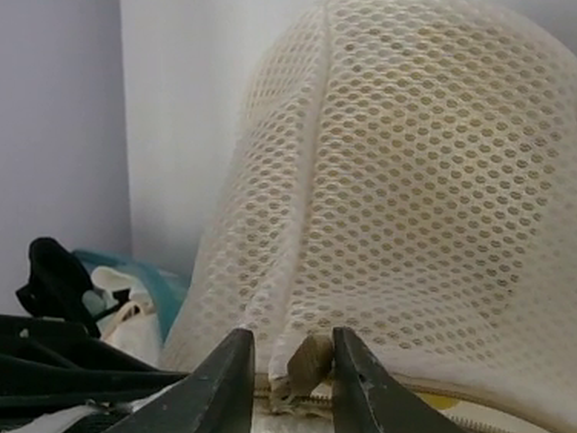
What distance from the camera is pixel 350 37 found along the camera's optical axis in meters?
0.204

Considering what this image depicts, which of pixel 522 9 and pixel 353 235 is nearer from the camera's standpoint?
pixel 353 235

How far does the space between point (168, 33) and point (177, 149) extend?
0.125 meters

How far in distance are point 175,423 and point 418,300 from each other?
0.096 metres

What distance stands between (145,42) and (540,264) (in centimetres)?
63.1

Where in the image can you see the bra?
(438, 399)

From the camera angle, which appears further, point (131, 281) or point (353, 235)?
point (131, 281)

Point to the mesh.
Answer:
(430, 175)

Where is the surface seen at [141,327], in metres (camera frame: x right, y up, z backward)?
(-0.108, -0.083, -0.444)

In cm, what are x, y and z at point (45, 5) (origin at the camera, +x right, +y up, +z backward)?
(-32.2, 27.8, -82.1)

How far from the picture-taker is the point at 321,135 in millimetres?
190

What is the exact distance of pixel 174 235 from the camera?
2.145 ft

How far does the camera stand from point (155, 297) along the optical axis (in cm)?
46.8

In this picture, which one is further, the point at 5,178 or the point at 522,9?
the point at 5,178

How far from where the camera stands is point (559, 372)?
6.35 inches

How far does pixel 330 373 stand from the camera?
0.147 meters

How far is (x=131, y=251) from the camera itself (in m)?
0.790

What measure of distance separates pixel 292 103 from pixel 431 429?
0.138m

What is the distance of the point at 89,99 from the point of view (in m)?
0.845
